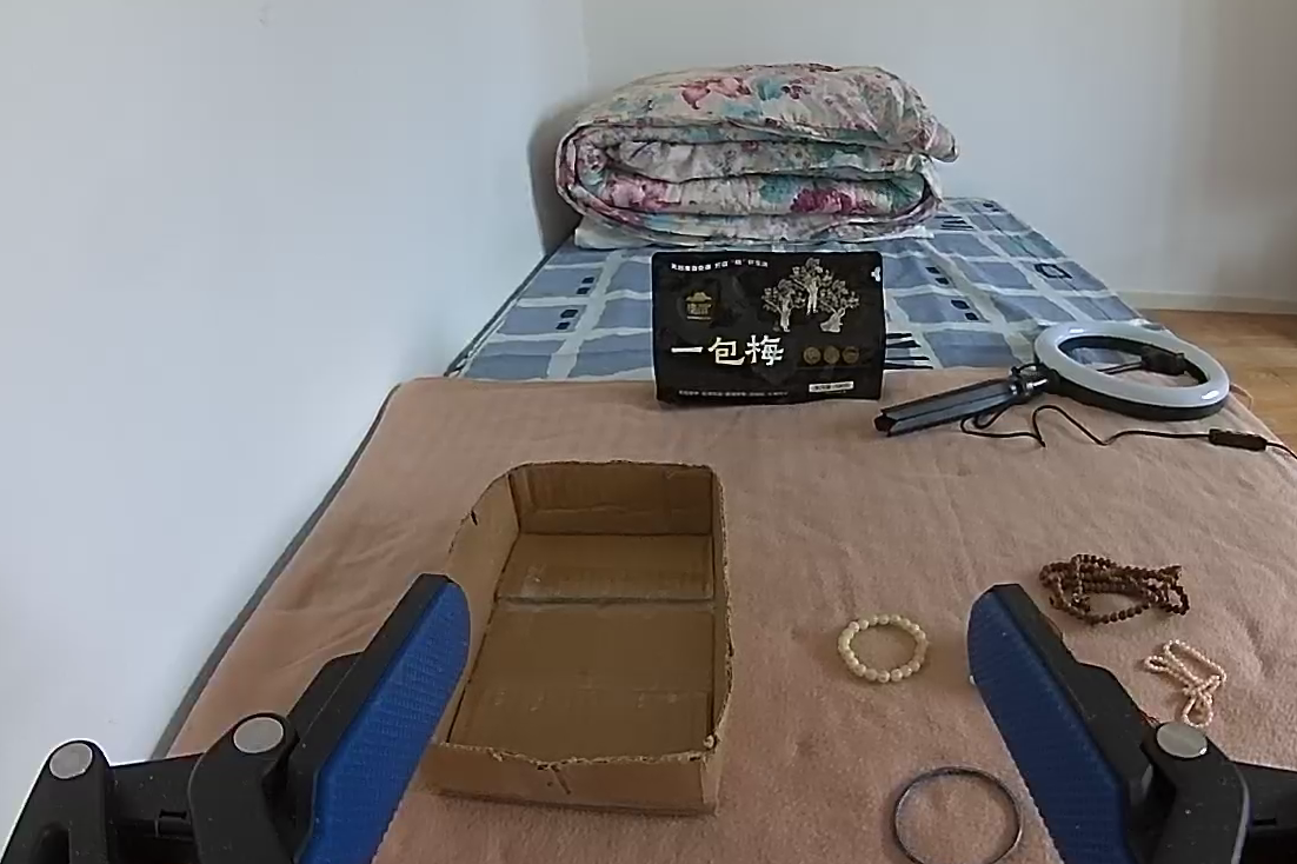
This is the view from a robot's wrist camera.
Would you say the black snack bag at (764,327) is wider than 20 cm?
Answer:
No
What is the real-world size of the black snack bag at (764,327) at its longest? Answer in a sentence.
Answer:
I make the black snack bag at (764,327) about 23.4 cm.
dist the black snack bag at (764,327) to the cardboard box at (593,577)? Tell me briefly.
Answer:
Straight line: 32.3 cm.
Given the black snack bag at (764,327) and the cardboard box at (593,577), return the one farther from the camera. Answer in a sentence.
Answer:
The farther one is the black snack bag.
